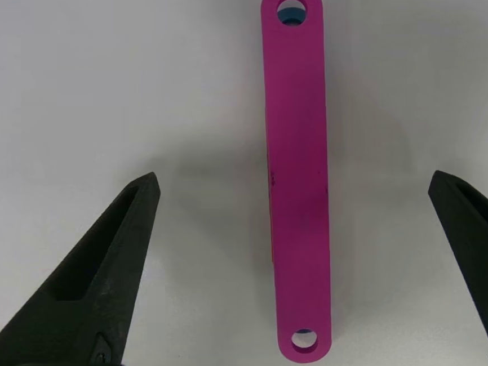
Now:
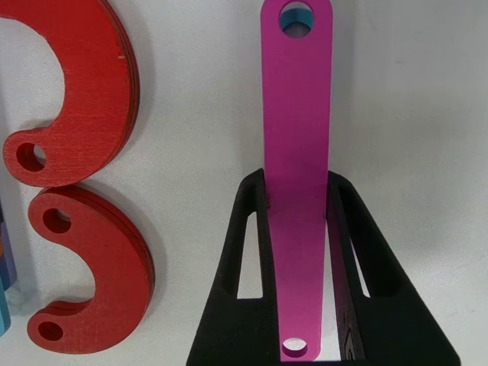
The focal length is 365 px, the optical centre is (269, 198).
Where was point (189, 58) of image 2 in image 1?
out of view
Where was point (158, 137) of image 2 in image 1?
out of view
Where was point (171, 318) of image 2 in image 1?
out of view
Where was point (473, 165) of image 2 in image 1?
out of view
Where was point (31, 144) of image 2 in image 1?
out of view
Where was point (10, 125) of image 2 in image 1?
out of view
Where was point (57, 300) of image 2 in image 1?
out of view
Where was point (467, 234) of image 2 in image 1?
out of view
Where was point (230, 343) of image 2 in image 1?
on the gripper
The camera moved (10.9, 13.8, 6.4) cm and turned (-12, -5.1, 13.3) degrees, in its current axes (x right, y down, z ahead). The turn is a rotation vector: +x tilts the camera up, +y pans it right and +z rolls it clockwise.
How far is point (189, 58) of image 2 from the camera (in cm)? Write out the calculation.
Same point in image 1: out of view, so can't triangulate
Depth by eye ≈ 11.3 cm
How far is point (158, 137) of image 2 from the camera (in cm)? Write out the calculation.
Same point in image 1: out of view, so can't triangulate
Depth by eye ≈ 12.2 cm
